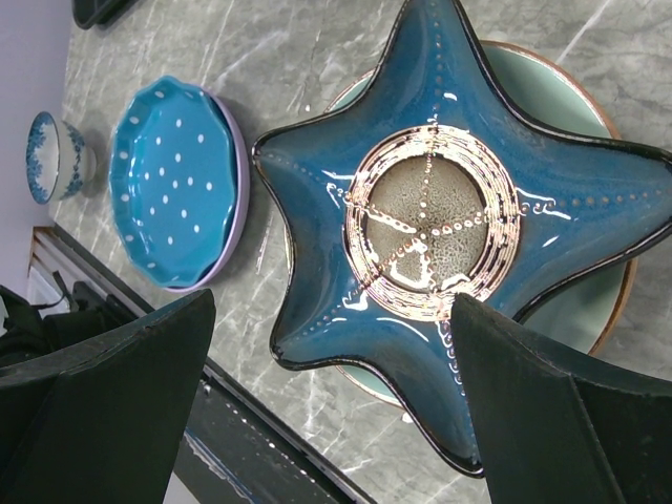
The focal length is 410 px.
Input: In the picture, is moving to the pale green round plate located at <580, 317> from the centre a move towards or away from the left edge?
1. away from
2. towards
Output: 1
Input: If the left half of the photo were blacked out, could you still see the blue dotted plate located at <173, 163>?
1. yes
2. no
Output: 2
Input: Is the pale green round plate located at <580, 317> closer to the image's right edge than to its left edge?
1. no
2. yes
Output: 2
